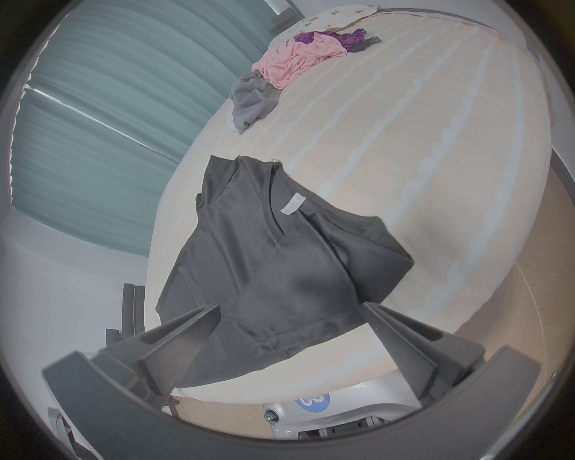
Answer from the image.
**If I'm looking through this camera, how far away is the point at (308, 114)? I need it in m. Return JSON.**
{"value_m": 0.239}

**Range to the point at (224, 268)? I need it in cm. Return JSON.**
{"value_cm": 23.9}

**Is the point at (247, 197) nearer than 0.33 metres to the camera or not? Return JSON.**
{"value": true}

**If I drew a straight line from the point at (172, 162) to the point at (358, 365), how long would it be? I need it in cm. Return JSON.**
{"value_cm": 186.3}

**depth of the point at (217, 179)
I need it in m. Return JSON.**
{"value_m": 0.343}

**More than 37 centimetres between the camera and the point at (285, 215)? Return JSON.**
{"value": false}

